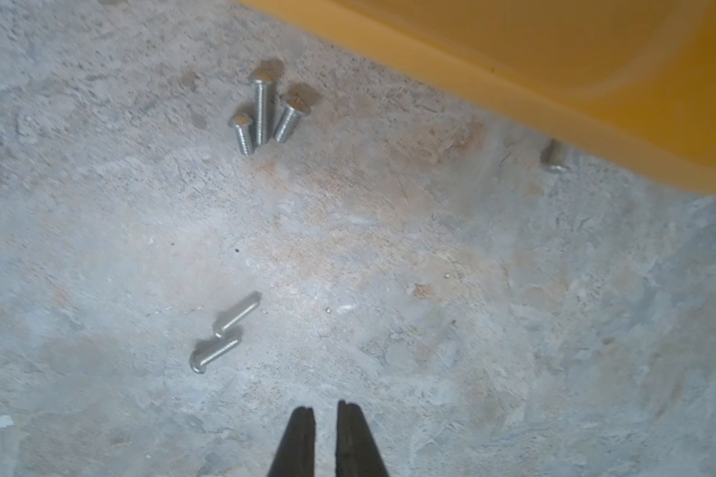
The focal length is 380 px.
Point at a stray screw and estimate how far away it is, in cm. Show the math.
Pixel: (242, 122)
Endpoints: (236, 113), (253, 151)
Apparent size = √((253 − 236)² + (151 − 113)²) = 42 px
Physical size ≈ 1.4 cm
Distance = focal length × physical size / apparent size = 380 × 1.4 / 42 = 12.7 cm
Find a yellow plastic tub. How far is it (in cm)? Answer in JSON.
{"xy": [658, 14], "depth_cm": 13.1}
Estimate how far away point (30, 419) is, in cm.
18.2
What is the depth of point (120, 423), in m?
0.184
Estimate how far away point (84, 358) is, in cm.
17.2
